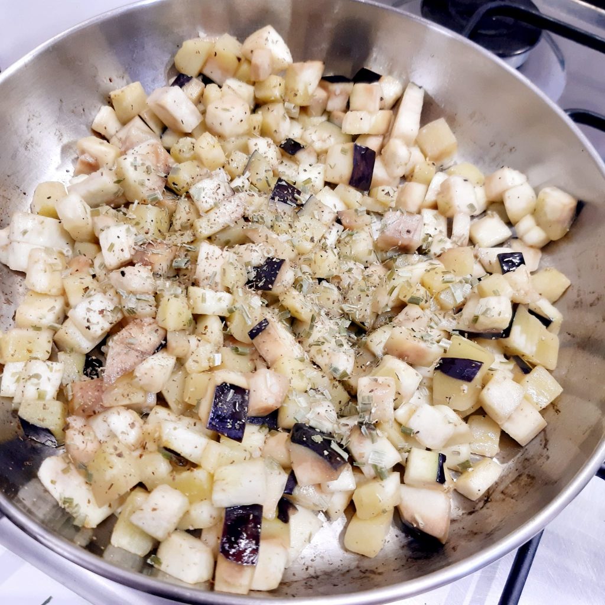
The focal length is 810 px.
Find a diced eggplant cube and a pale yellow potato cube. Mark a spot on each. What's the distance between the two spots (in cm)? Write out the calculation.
Diced eggplant cube: at (229, 410), depth ≈ 29.1 cm
Pale yellow potato cube: at (368, 533), depth ≈ 29.3 cm
Difference across the image ≈ 6.7 cm
Depth difference = 29.3 - 29.1 = 0.2 cm
Distance = sqrt(difference across the image^2 + depth difference^2) = sqrt(6.7^2 + 0.2^2) = 6.7 cm
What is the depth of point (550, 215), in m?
0.361
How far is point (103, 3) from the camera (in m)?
0.377
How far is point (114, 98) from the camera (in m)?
0.369
